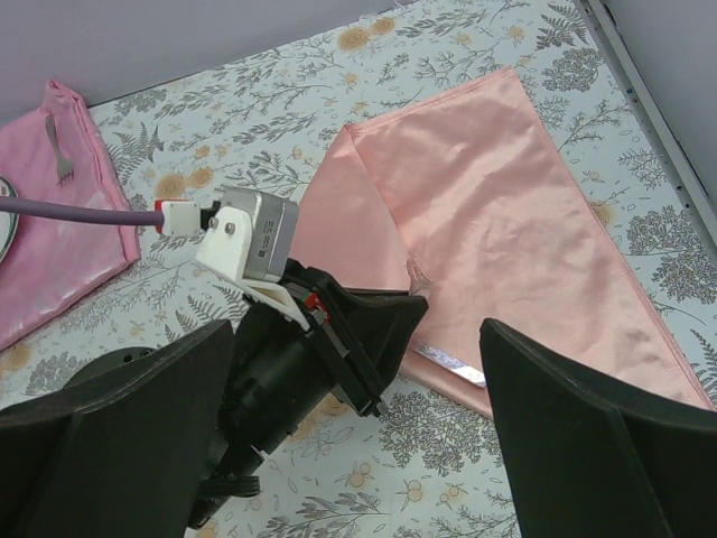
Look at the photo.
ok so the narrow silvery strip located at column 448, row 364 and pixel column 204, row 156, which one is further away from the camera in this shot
I'd go with pixel column 204, row 156.
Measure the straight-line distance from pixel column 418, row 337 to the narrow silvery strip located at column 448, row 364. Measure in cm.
Looks like 3.5 cm.
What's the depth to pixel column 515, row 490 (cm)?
About 11.5 cm.
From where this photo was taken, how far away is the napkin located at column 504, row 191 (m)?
It's about 0.421 m away.
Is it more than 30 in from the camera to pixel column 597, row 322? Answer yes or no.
no
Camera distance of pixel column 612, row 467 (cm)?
About 7.2 cm from the camera.
